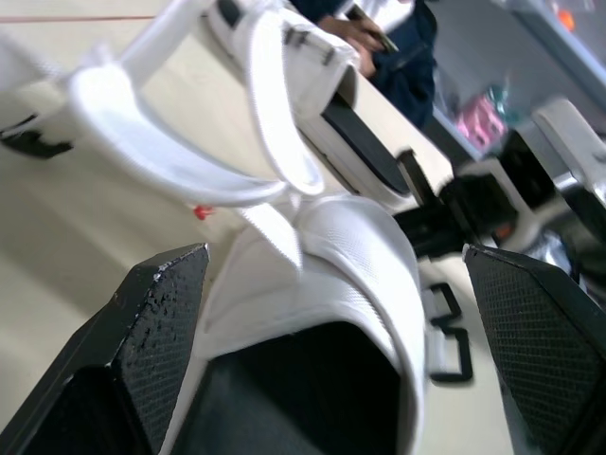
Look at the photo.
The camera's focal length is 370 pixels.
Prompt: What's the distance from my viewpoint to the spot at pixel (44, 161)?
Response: 16.6 centimetres.

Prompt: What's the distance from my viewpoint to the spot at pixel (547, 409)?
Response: 6.7 centimetres.

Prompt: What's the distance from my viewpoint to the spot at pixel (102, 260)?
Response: 15.8 centimetres.

